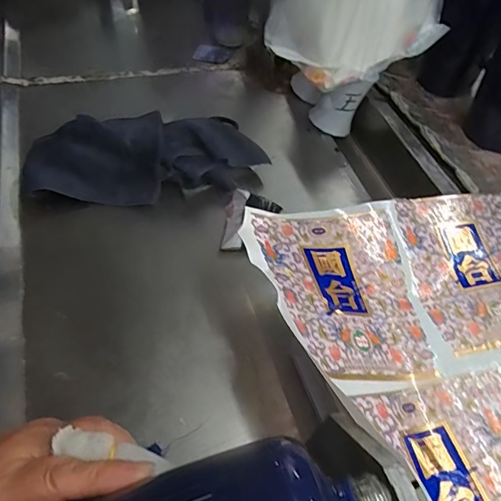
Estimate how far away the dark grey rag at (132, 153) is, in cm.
47.4
